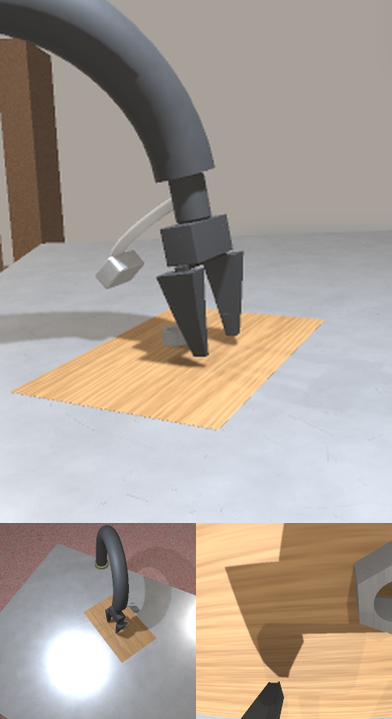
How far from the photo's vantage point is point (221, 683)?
16.8 cm

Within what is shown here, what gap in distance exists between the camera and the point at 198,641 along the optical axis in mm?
136

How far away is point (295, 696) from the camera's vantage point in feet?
0.549

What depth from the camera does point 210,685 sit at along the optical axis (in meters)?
0.174

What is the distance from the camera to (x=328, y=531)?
0.080 m

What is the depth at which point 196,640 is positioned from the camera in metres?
0.136

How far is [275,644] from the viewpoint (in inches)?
5.02

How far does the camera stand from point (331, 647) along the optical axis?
4.87 inches

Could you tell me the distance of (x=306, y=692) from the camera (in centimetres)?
16.1
